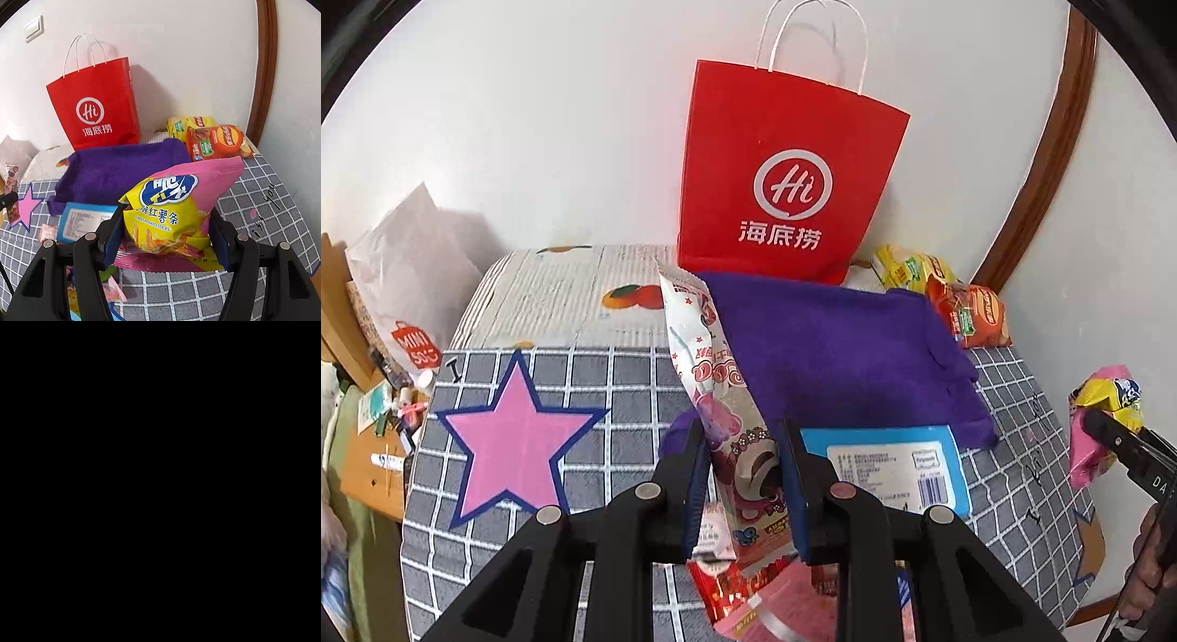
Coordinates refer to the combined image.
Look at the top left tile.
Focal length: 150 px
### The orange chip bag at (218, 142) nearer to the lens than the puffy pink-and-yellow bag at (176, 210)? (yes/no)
no

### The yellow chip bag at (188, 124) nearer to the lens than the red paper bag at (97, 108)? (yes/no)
no

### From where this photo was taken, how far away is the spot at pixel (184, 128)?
The camera is 46cm from the spot at pixel (184, 128).

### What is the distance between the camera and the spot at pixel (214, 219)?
I'd say 9cm.

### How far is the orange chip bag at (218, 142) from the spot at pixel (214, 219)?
About 34cm apart.

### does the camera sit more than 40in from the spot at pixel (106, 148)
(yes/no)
no

